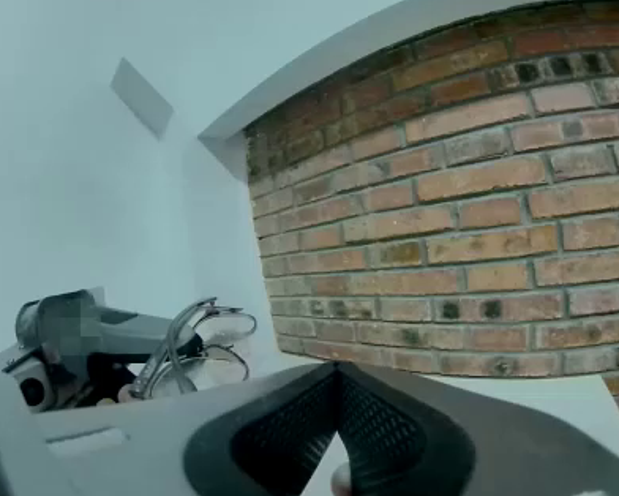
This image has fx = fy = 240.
The spot at pixel (422, 293) is how far from the camera?
a. 228 millimetres
b. 423 millimetres
Answer: b. 423 millimetres
how far away is the spot at pixel (513, 394) from the camera in this shot
a. 482 millimetres
b. 282 millimetres
c. 96 millimetres
d. 165 millimetres
Answer: b. 282 millimetres
The spot at pixel (532, 217) — depth?
a. 291 millimetres
b. 119 millimetres
c. 186 millimetres
d. 455 millimetres
Answer: a. 291 millimetres
Give the depth of the spot at pixel (482, 103) relative to the camera.
a. 138 millimetres
b. 209 millimetres
c. 317 millimetres
Answer: c. 317 millimetres
How far is the spot at pixel (493, 343) from me, looking through this camera?
a. 1633 millimetres
b. 343 millimetres
c. 748 millimetres
Answer: b. 343 millimetres
